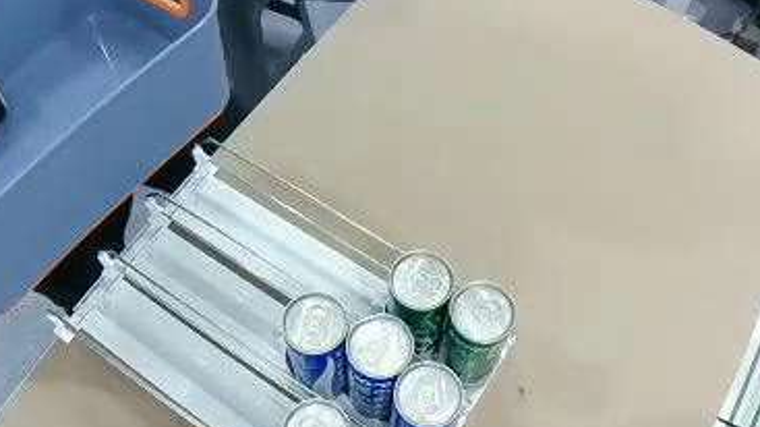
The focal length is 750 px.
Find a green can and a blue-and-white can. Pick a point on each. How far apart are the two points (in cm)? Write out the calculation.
Green can: pixel (481, 311), depth ≈ 57.0 cm
Blue-and-white can: pixel (425, 403), depth ≈ 53.8 cm
Gap across the image ≈ 7.9 cm
Depth gap = 57.0 - 53.8 = 3.2 cm
Straight-line distance = sqrt(gap across the image^2 + depth gap^2) = sqrt(7.9^2 + 3.2^2) = 8.5 cm
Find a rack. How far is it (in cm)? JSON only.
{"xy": [183, 311], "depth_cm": 71.2}
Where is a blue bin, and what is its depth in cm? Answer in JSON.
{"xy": [94, 40], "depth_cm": 63.6}
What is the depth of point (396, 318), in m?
0.569
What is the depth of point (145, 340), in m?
0.699
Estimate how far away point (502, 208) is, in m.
0.775
